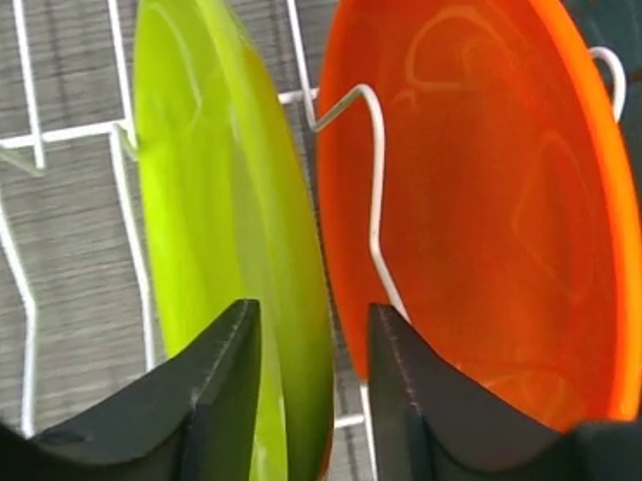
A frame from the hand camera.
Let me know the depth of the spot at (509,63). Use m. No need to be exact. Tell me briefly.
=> I'd say 0.14 meters.
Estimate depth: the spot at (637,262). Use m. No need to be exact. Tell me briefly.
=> 0.10 meters, roughly.
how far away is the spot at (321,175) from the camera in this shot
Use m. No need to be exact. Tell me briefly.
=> That's 0.23 meters.
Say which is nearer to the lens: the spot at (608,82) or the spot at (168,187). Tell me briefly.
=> the spot at (608,82)
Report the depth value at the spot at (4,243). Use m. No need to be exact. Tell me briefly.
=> Estimated at 0.24 meters.
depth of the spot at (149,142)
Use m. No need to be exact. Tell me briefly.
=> The spot at (149,142) sits about 0.21 meters away.
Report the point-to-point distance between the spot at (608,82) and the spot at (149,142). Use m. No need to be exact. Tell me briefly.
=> It comes to 0.14 meters.
